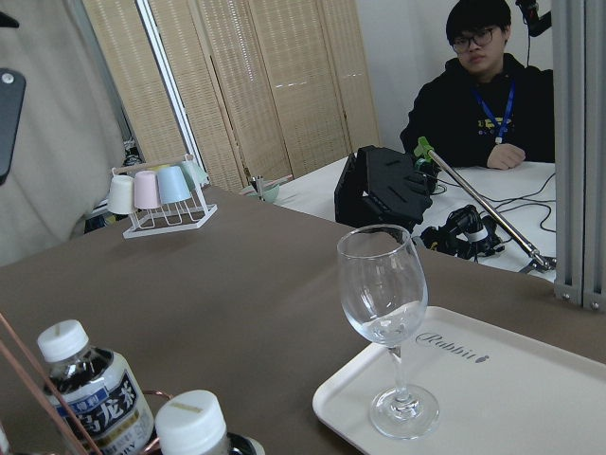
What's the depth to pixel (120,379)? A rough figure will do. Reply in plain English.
Its depth is about 327 millimetres.

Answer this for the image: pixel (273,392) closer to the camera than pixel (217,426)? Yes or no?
no

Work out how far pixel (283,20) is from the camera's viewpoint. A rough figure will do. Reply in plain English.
2156 millimetres from the camera.

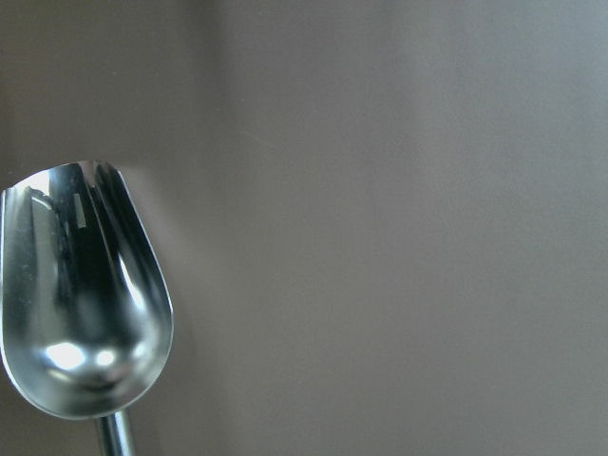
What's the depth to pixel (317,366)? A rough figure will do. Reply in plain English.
Its depth is about 295 millimetres.

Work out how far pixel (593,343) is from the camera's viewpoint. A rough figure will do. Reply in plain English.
308 millimetres from the camera.

